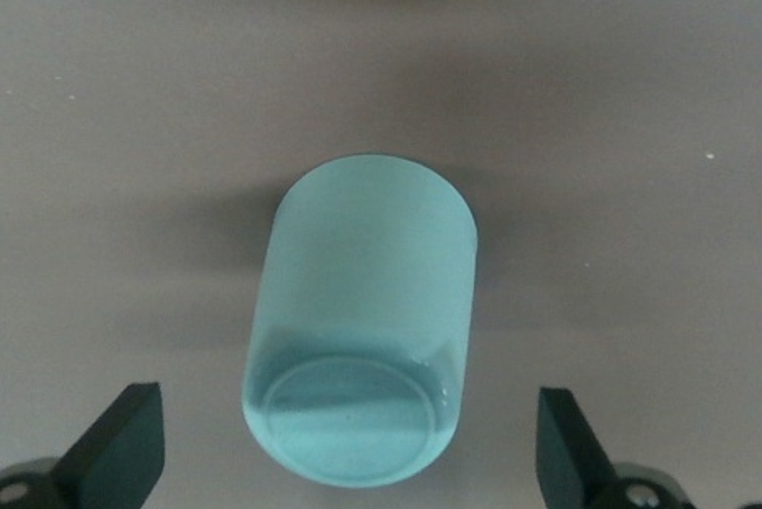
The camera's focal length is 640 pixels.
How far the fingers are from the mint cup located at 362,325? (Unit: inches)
Approx. 1.0in
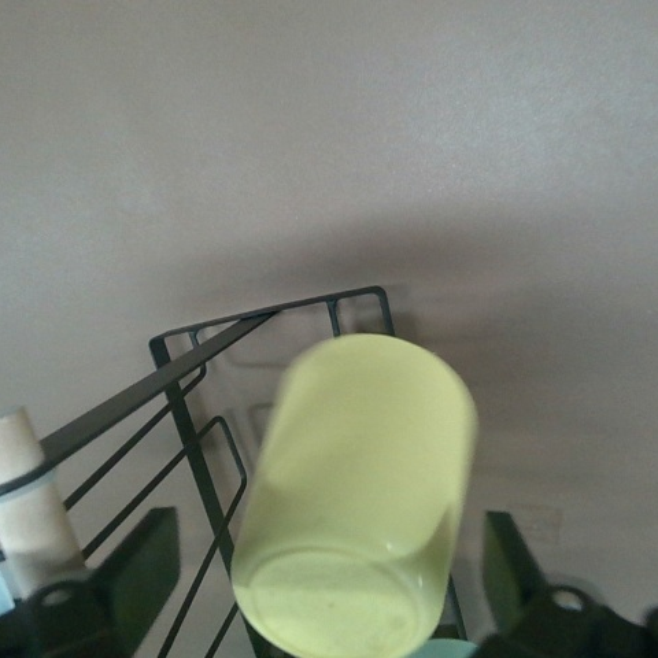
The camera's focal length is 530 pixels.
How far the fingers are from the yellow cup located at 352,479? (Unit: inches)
Approx. 0.9in
